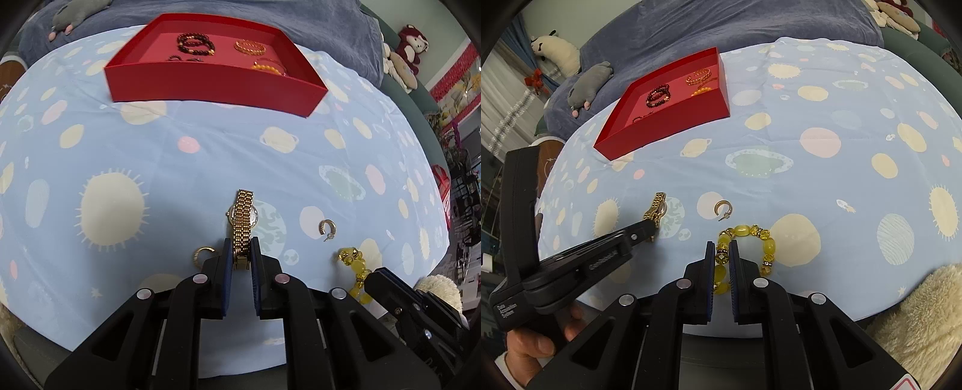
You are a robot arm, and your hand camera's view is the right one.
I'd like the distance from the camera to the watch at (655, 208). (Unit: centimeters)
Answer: 20.6 centimeters
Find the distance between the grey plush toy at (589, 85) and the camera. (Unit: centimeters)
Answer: 81.7 centimeters
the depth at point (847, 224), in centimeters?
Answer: 13.6 centimeters
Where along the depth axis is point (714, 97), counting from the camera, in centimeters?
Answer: 21.3 centimeters
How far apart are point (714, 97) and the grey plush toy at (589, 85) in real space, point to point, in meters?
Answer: 1.241 meters
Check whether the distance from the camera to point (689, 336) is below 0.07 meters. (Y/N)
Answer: N
